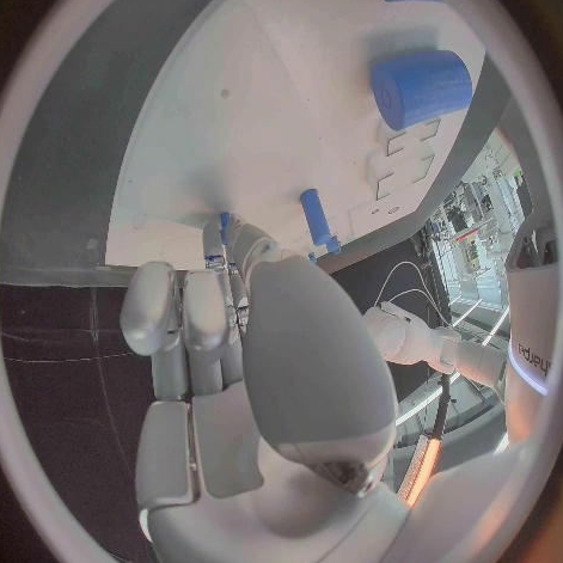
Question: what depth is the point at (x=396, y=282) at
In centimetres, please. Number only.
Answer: 67.1

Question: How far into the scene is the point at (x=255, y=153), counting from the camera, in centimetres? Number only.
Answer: 9.1

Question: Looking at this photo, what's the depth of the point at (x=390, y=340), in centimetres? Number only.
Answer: 29.0

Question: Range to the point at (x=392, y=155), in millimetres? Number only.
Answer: 105

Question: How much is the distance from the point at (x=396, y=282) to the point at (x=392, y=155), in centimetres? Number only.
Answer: 73.5

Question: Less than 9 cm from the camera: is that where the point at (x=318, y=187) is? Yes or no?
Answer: no

